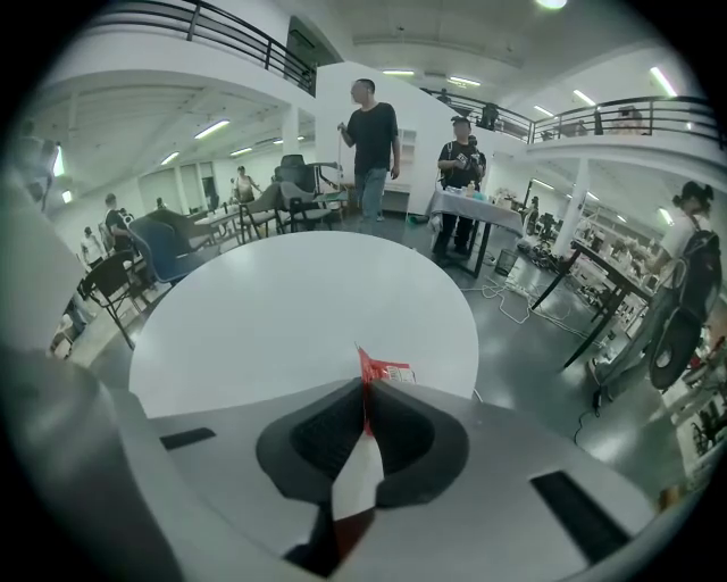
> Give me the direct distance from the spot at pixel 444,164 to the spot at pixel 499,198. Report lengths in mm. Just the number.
1046
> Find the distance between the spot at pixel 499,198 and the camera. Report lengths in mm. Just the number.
1214
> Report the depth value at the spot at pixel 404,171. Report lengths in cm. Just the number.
349.2
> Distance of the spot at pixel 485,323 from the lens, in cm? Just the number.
128.2
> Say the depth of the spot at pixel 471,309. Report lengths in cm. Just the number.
140.5
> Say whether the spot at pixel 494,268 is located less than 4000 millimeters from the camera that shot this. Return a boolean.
true
